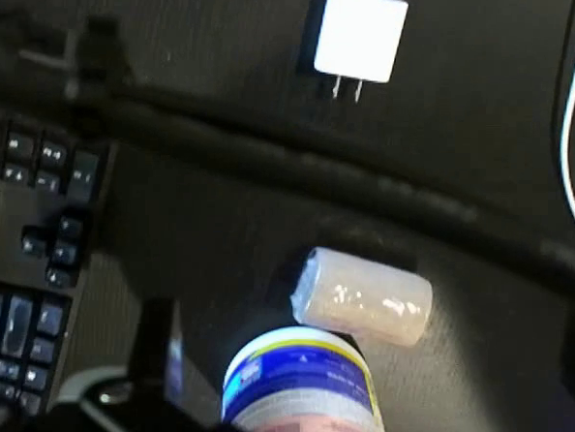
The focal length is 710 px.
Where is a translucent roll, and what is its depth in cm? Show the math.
Pixel: (364, 295)
Endpoints: (297, 281), (429, 316)
Size in pixels = √((429 − 297)² + (316 − 281)²) = 137 px
True size ≈ 8.4 cm
Distance = focal length × true size ÷ size in pixels = 710 × 8.4 ÷ 137 = 43.5 cm
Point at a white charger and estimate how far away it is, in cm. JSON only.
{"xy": [360, 33], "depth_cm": 39.2}
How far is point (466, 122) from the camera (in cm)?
42.8
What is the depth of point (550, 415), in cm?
53.0
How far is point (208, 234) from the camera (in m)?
0.461
